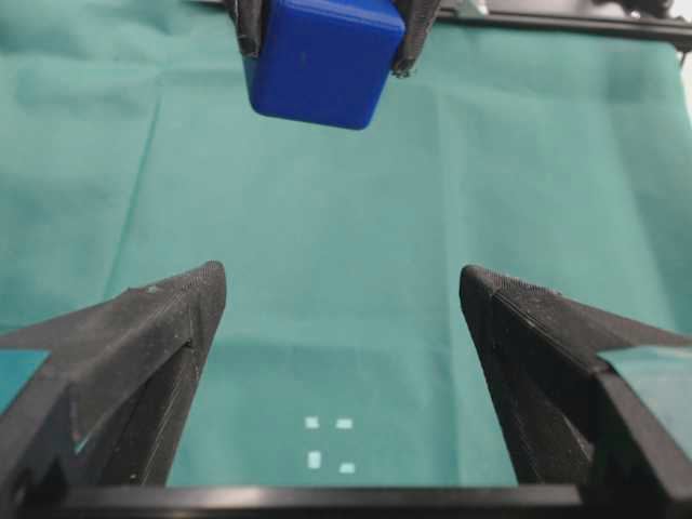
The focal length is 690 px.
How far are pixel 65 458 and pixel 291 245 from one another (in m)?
0.428

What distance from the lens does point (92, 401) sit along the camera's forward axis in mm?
93

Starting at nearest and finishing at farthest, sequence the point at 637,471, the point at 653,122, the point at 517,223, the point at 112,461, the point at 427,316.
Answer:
1. the point at 637,471
2. the point at 112,461
3. the point at 427,316
4. the point at 517,223
5. the point at 653,122

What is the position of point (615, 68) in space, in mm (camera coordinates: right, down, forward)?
(266, -176, 647)

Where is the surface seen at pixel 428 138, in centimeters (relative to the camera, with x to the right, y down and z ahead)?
(8.0, -9.8, 58.3)

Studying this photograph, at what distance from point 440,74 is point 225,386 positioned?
350mm

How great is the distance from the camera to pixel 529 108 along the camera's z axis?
2.005 ft

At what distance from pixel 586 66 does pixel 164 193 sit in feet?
1.334

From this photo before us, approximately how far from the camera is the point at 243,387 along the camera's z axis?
0.450 meters

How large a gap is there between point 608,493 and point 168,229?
454 mm

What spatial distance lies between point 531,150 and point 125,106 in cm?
34.6

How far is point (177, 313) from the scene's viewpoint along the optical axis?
12.8 centimetres

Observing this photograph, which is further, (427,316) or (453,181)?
(453,181)

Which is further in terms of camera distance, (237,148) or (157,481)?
(237,148)

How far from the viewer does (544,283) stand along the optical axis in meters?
0.510

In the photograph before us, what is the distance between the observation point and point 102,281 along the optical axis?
48.8 cm

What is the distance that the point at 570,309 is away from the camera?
125mm

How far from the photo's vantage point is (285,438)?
0.434m

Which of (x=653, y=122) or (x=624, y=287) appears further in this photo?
(x=653, y=122)

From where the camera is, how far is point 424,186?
554 mm

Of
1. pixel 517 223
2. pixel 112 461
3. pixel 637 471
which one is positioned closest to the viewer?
pixel 637 471

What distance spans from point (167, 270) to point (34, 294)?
9.2cm

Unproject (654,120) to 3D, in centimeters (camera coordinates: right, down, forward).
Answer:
(28.7, -12.0, 61.3)
